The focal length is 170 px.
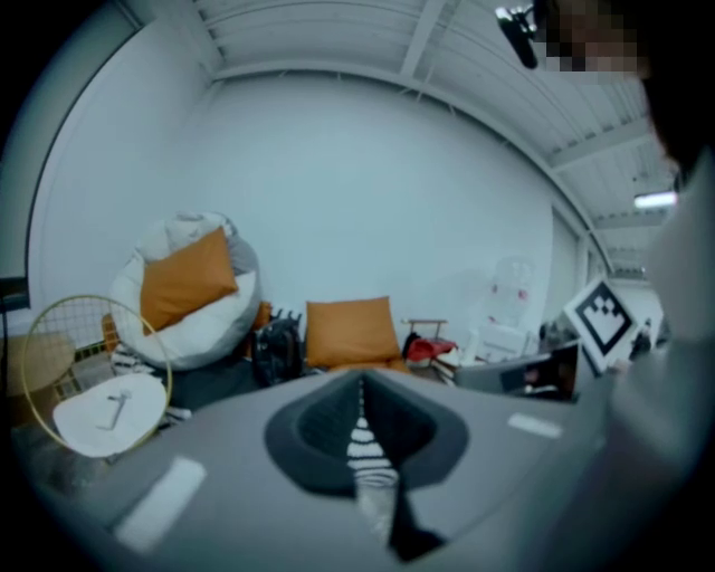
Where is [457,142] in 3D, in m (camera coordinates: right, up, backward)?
(0.860, 1.272, -1.076)

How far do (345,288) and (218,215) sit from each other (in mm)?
854

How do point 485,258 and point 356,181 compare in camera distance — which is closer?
point 356,181

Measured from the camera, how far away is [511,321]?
88.4 cm

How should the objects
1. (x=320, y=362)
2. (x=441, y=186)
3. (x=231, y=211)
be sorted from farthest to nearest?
(x=441, y=186)
(x=231, y=211)
(x=320, y=362)

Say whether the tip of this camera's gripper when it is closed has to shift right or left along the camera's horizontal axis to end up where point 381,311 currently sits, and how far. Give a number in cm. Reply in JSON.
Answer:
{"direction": "right", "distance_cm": 12.8}

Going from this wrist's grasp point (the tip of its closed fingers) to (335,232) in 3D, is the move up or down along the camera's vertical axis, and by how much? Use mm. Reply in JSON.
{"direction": "up", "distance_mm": 398}

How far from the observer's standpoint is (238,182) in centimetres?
92.7

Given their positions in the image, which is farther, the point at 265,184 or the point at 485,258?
the point at 485,258

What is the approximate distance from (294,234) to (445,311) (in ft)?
3.814

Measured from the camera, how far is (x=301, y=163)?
0.970 meters

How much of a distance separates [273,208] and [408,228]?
0.907m

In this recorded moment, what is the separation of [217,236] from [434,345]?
1.169 m

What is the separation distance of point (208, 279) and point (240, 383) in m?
0.469

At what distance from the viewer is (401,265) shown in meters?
1.084

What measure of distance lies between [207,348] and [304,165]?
1.191 metres

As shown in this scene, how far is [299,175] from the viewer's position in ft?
3.205

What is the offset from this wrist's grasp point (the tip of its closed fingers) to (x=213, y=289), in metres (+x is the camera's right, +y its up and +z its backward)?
(-0.589, 0.043, -0.442)

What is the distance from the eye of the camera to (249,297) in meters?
0.671

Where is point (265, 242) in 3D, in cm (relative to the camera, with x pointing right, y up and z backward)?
(-60.3, 28.6, -98.2)

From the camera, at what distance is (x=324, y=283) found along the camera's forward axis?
40.88 inches

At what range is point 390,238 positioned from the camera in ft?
3.497

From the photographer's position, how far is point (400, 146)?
1.030 meters

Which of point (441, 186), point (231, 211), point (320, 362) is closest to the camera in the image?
point (320, 362)

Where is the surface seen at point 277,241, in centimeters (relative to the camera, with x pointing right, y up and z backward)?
(-51.9, 29.1, -99.2)

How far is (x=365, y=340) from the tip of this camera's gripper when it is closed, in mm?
814
